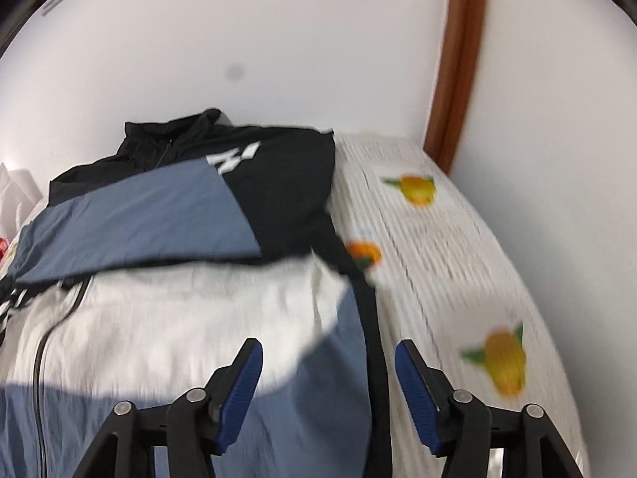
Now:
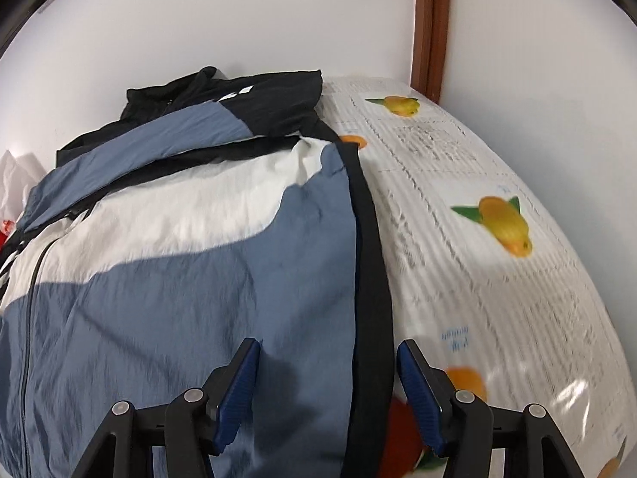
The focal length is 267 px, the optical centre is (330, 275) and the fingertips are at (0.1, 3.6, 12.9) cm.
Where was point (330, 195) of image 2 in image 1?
[347, 368]
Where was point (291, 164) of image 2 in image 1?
[305, 307]
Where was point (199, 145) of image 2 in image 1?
[201, 253]
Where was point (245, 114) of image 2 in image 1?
[251, 208]
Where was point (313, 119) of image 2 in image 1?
[327, 232]
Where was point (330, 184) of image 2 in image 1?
[347, 353]
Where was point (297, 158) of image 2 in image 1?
[311, 297]
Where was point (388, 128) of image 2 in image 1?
[403, 229]
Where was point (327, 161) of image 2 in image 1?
[344, 315]
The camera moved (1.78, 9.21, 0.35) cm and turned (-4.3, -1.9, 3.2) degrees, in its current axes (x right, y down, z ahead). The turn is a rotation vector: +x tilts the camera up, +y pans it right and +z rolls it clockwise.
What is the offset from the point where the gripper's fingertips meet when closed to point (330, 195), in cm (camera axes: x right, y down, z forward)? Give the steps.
In image 1: (347, 368)
Lens distortion: small
Without the rotation = (347, 368) rotated by (4.3, 1.9, -3.2) degrees = (360, 345)
Shift in y = 345 − 195 = 150 px
Pixels from centre = 345 − 275 = 70 px
Depth = (focal length × move down − pixels from centre × move ahead) / shift = (267 × 9.21 − 70 × 0.35) / 150 = (2459.07 − 24.5) / 150 = 2434.57 / 150 = 16.2 cm
Right of the camera ≈ 0.1 cm
Down from the camera ≈ -5.1 cm
Offset = (right, down, depth) − fingertips = (0.1, -5.1, 16.2) − (0.1, 3.6, 12.9) = (0.0, -8.7, 3.3) cm
Is that point where the fingertips would close? no
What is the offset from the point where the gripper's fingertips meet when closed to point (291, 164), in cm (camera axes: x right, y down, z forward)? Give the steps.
In image 1: (305, 307)
Lens distortion: small
Without the rotation = (305, 307) rotated by (4.3, 1.9, -3.2) degrees = (315, 288)
Shift in y = 288 − 164 = 124 px
Pixels from centre = 288 − 275 = 13 px
Depth = (focal length × move down − pixels from centre × move ahead) / shift = (267 × 9.21 − 13 × 0.35) / 124 = (2459.07 − 4.55) / 124 = 2454.52 / 124 = 19.8 cm
Right of the camera ≈ -3.0 cm
Down from the camera ≈ -8.8 cm
Offset = (right, down, depth) − fingertips = (-3.0, -8.8, 19.8) − (0.1, 3.6, 12.9) = (-3.1, -12.4, 6.9) cm
Is that point where the fingertips would close? no
